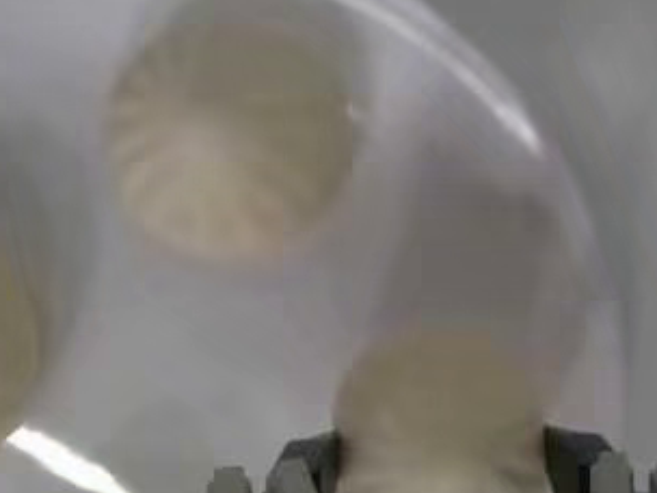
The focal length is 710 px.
Operator: Give me the range from the camera to the plate near x=444, y=232. Answer in centimeters.
Robot: 26.5 centimeters
Operator: From this vantage point, how far off is the surface at x=266, y=141 (centimeters)?
Robot: 25.8 centimeters
Operator: Estimate depth: the surface at x=446, y=154. Answer in centimeters.
Robot: 26.2 centimeters
